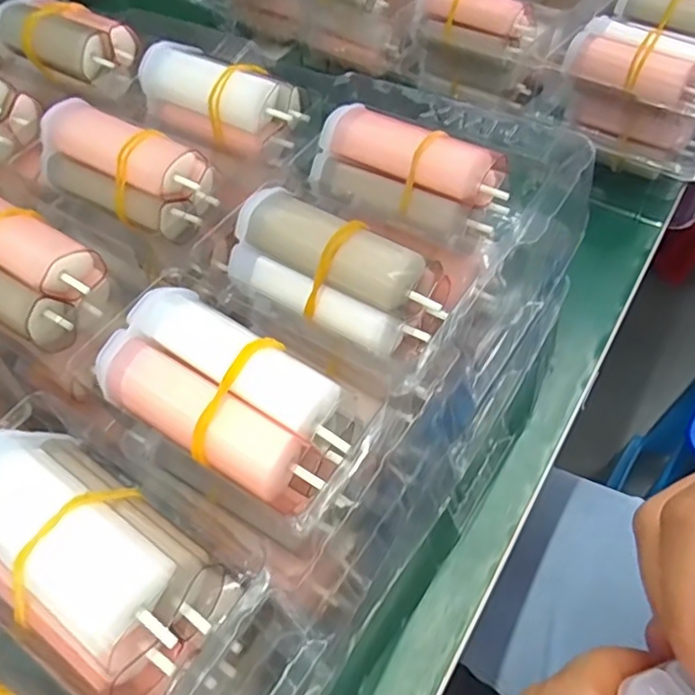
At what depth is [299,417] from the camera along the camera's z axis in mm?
157

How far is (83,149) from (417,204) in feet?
0.41

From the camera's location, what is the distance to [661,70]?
28.8 centimetres

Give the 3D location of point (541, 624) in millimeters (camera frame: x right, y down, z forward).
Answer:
(118, 169, 371)

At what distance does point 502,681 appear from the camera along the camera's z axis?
0.40m

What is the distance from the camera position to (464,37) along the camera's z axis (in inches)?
13.34

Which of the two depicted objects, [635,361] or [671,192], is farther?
[635,361]

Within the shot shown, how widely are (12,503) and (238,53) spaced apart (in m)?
0.22

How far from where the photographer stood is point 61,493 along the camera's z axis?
0.15m

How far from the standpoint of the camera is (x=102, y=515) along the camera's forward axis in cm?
13.9

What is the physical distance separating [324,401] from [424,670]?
0.367 feet

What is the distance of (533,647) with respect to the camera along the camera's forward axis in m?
0.38

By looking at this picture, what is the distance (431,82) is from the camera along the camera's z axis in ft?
1.25

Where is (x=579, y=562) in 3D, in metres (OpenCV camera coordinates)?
(0.140, 0.130, 0.366)

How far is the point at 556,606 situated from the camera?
14.41 inches

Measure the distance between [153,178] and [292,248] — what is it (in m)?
0.06

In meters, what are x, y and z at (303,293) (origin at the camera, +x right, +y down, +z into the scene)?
(-0.014, -0.017, 0.191)

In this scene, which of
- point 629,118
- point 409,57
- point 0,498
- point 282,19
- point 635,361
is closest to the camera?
point 0,498

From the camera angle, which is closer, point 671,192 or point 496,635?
point 671,192

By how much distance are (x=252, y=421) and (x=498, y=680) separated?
34.1 cm

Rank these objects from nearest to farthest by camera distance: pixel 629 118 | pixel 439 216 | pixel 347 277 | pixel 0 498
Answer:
1. pixel 0 498
2. pixel 347 277
3. pixel 439 216
4. pixel 629 118

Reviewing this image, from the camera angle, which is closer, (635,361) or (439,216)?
(439,216)

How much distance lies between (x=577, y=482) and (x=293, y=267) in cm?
31.3
